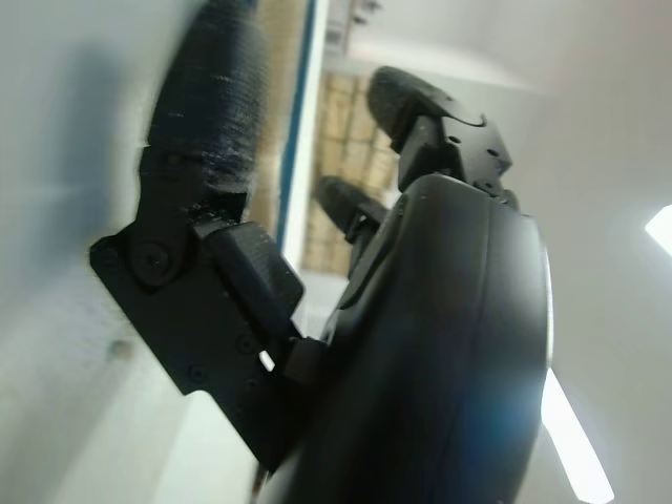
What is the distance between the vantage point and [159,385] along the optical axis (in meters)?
0.13

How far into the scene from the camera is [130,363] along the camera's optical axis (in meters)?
0.10

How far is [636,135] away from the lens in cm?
223.8

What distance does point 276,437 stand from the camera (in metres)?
0.07

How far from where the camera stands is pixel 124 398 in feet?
0.34

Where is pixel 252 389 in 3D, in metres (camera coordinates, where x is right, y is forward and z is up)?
(-0.017, 0.073, -0.033)

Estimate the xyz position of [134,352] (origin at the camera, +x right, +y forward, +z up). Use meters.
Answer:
(-0.063, 0.105, -0.035)

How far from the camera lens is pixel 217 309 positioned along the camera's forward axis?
7.2 centimetres

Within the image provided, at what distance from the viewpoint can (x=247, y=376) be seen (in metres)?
0.07

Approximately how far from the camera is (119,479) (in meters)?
0.11

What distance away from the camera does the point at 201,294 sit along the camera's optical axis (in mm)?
72
